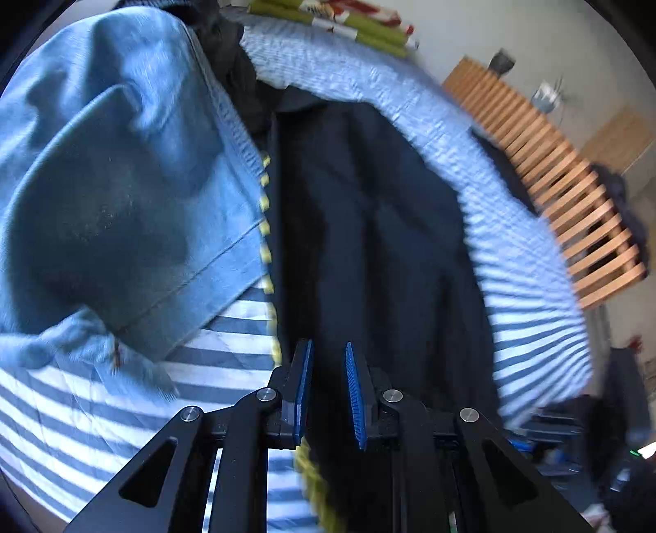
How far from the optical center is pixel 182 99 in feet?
0.362

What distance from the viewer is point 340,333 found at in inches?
6.58

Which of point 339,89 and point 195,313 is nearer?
point 195,313

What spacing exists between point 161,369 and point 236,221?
0.114 metres

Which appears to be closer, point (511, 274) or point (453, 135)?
point (511, 274)

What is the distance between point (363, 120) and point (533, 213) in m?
0.558

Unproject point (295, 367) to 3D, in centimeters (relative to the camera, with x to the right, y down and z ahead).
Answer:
(-1.3, 3.3, 9.0)

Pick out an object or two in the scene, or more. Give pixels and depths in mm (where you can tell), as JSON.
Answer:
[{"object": "striped bed", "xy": [102, 410]}, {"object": "black pants", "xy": [368, 229], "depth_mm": 212}]

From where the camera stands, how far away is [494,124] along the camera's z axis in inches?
31.26

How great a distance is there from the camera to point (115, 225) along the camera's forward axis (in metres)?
0.103

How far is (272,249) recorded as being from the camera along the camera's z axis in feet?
0.541

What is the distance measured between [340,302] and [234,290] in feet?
0.239

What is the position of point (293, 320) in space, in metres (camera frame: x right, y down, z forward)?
(-0.023, 0.027, 0.159)

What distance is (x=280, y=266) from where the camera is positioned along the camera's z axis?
164 mm

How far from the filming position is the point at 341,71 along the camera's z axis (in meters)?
0.423

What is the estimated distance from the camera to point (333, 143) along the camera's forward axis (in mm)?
240

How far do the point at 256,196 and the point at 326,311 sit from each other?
10.2 centimetres

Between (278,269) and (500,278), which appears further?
(500,278)
